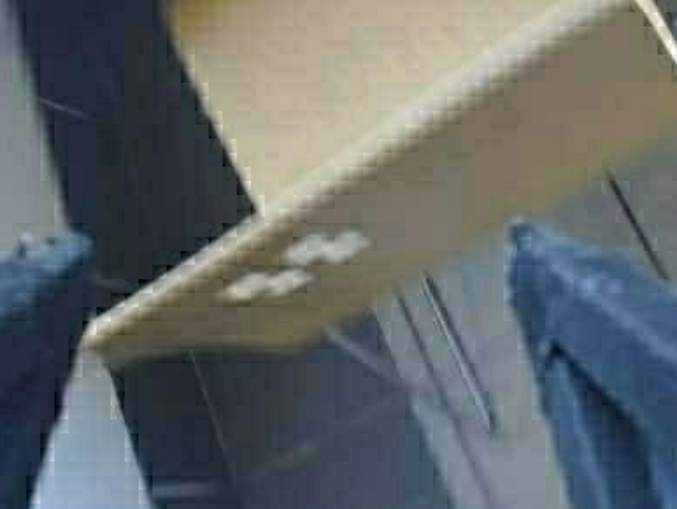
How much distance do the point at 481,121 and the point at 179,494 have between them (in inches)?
34.97

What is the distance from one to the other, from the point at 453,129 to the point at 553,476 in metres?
0.77

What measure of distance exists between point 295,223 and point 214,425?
929 millimetres

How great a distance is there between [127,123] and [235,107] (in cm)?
58.0

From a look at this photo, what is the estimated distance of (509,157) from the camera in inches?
23.18

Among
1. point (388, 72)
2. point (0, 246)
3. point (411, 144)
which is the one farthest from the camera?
point (0, 246)

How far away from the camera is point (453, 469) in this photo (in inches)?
49.66

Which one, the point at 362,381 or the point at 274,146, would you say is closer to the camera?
the point at 274,146

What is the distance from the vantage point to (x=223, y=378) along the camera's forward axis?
1.41 metres

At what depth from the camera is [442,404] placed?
50.18 inches

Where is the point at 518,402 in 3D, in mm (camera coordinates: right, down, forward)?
(194, 160, 1235)

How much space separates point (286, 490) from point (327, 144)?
562mm

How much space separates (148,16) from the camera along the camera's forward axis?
4.997ft

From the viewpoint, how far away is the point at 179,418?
136.9 centimetres

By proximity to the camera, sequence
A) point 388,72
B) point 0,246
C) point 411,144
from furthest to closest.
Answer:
point 0,246 > point 388,72 > point 411,144

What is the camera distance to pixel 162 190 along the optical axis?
1483 mm

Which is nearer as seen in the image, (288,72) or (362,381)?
(288,72)

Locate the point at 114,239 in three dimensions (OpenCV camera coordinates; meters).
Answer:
(-0.280, -0.019, 1.428)

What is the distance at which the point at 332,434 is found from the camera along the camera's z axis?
4.386 feet

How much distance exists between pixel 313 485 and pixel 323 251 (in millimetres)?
810

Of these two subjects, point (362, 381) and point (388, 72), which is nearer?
point (388, 72)

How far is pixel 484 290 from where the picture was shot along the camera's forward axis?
1.26 meters

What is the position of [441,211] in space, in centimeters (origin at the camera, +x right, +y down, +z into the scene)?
(5.5, -2.3, 61.0)
